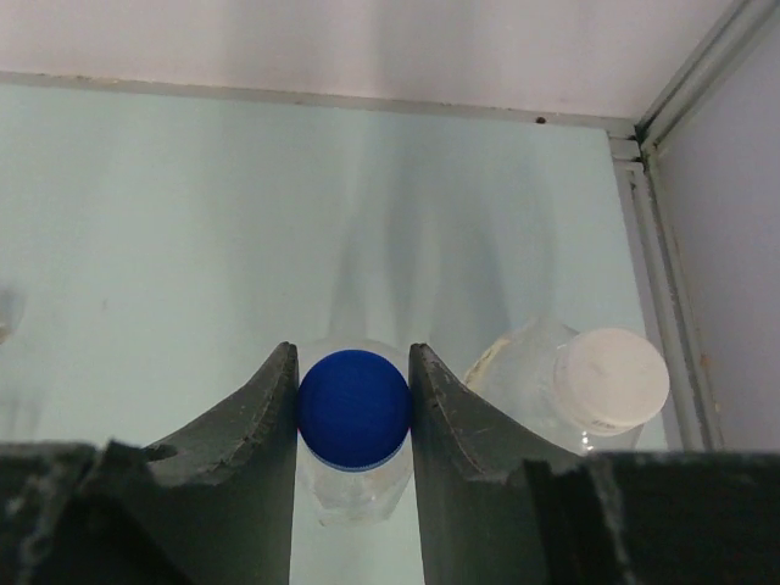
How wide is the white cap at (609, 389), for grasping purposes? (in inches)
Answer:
1.6 inches
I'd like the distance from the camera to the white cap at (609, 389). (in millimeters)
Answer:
196 millimeters
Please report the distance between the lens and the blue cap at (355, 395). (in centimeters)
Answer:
12.5 centimeters
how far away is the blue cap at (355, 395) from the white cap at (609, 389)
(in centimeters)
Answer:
12.0 centimeters
